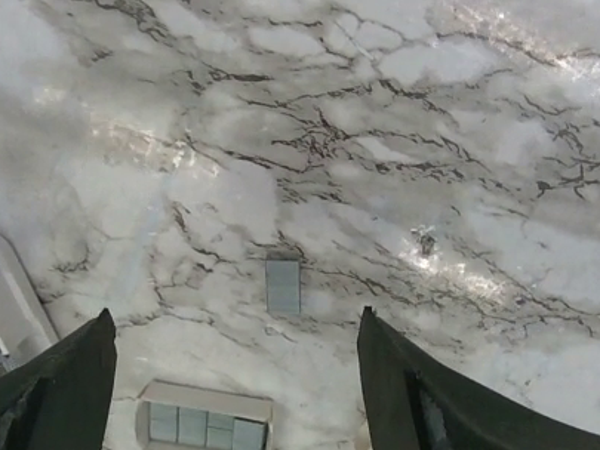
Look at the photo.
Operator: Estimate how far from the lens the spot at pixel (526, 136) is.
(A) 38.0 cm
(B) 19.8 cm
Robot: (B)
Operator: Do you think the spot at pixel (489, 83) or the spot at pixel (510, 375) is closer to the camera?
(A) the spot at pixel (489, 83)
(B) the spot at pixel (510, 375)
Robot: (A)
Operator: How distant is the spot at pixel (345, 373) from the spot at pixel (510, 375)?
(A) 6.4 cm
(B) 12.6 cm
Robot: (A)
